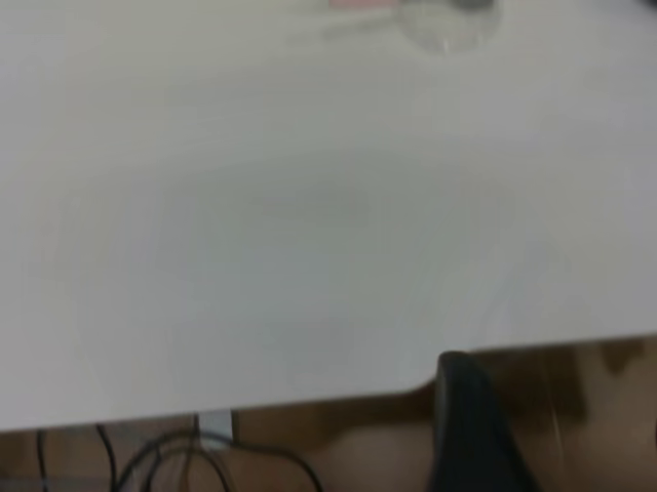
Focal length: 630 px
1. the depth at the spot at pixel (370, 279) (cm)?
46.7
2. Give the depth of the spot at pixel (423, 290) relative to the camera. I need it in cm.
46.5
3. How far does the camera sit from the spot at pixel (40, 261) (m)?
0.470
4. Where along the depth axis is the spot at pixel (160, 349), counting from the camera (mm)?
453
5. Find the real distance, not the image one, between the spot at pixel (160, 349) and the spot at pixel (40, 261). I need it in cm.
11.4
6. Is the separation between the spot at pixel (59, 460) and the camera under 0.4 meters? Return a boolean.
false
